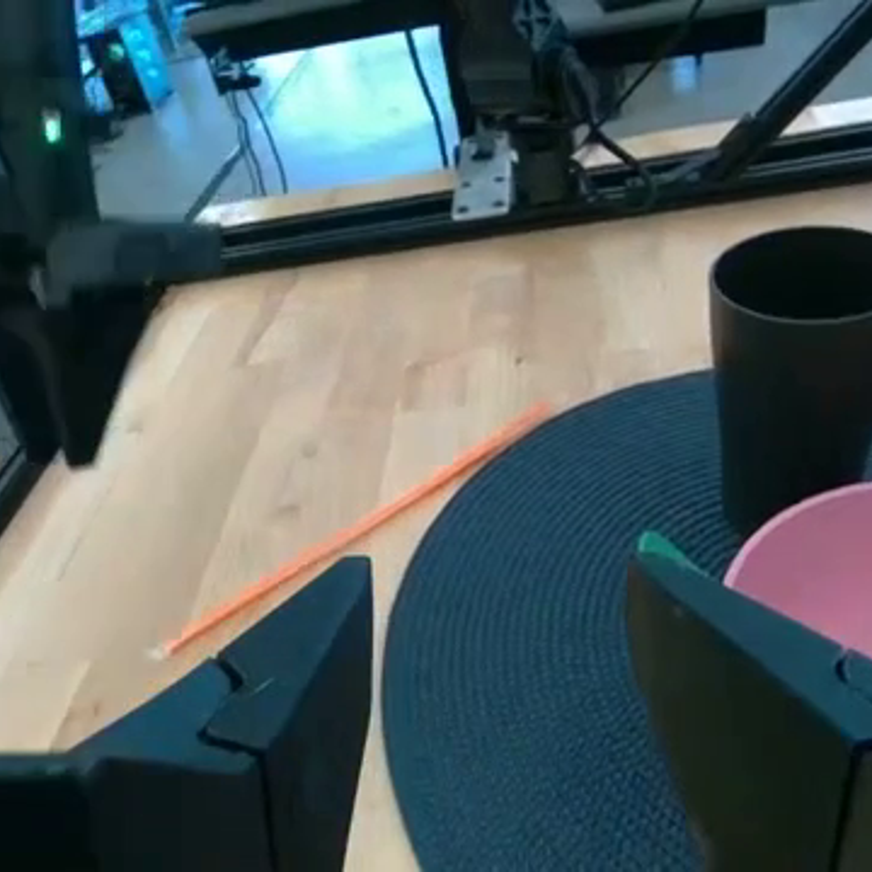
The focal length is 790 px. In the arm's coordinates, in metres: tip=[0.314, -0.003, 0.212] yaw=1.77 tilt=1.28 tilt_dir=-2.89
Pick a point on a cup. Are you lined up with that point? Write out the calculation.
Cup: at (815, 287)
Spot straight below the gripper: below the picture
Gap right in the picture ≈ 0.148 m
Gap up in the picture ≈ 0.241 m
Picture right, in the arm's axes = (cos(yaw), sin(yaw)) = (cos(1.77), sin(1.77)) = (-0.198, 0.980)
Picture up, in the arm's axes = (-sin(yaw), cos(yaw)) = (-0.980, -0.198)
Move = gap right * picture right + gap up * picture up = 0.148 * (-0.198, 0.980) + 0.241 * (-0.980, -0.198) = (-0.265, 0.097) m
Goal = tip + move = (0.314, -0.003) + (-0.265, 0.097) = (0.049, 0.094) m
Distance to move = sqrt((-0.265)^2 + 0.097^2) = 0.282 m
Lined up (within 0.02 m)? 0.282 >= 0.02, so no
